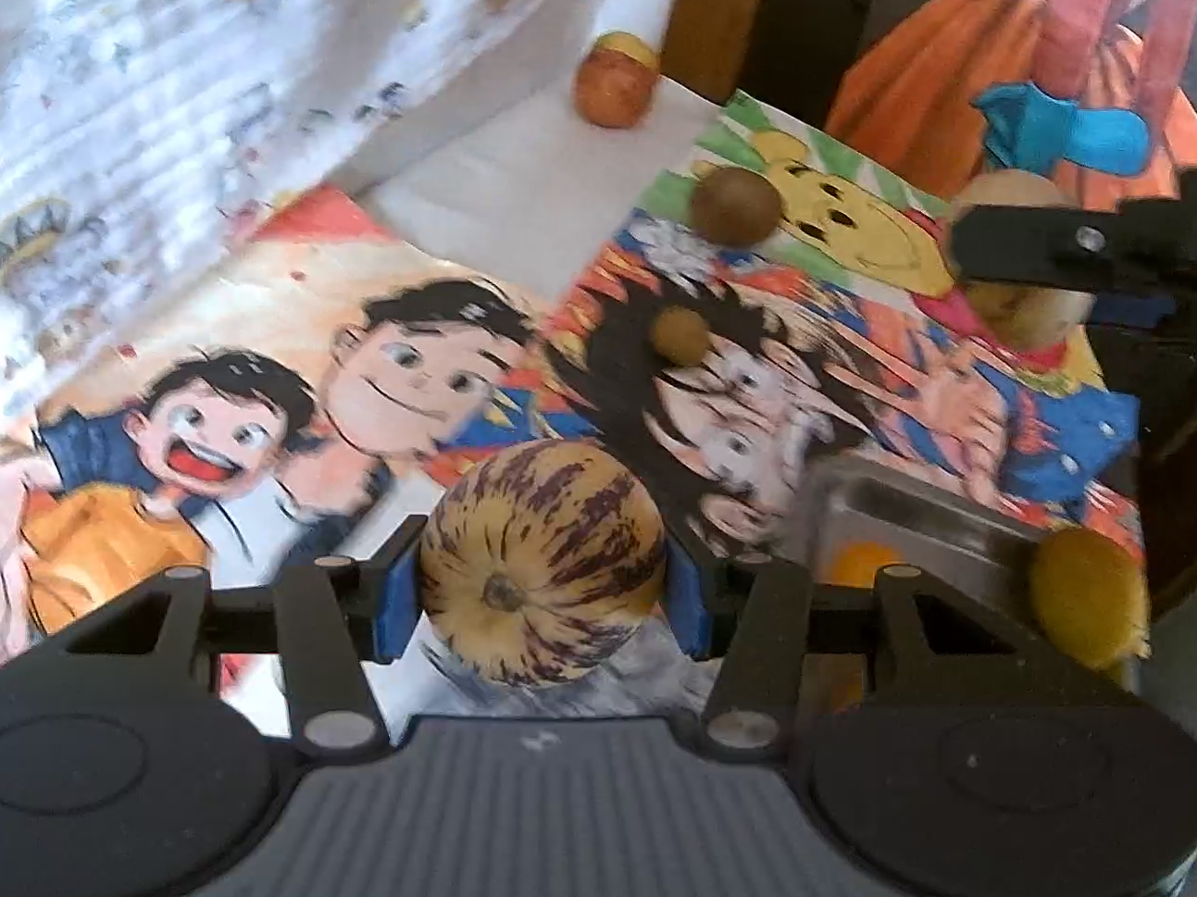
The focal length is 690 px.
between the small tan fruit at x=680, y=333 and the orange-red fruit at x=611, y=93, the smaller one irl is the small tan fruit.
From the camera's view, relative to the yellow-green fruit at x=1088, y=597, the white patterned cloth at x=120, y=0 is on the left.
Shifting the small tan fruit at x=680, y=333 onto where the metal tray at x=916, y=518 is means going, along the camera's axes, 10.5 cm to the right, 8.4 cm down and 4.6 cm back.
direction to move the metal tray at x=916, y=518 to reach the orange-red fruit at x=611, y=93, left or right: left
The side of the image the yellow-green fruit at x=1088, y=597 must move toward to reach the brown kiwi at x=736, y=204 is the left.
Toward the yellow-green fruit at x=1088, y=597, the brown kiwi at x=736, y=204 must move in the image in this vertical direction: down.
Sliding the white patterned cloth at x=120, y=0 over to the yellow-green fruit at x=1088, y=597 would move it in the image in this vertical direction: down.
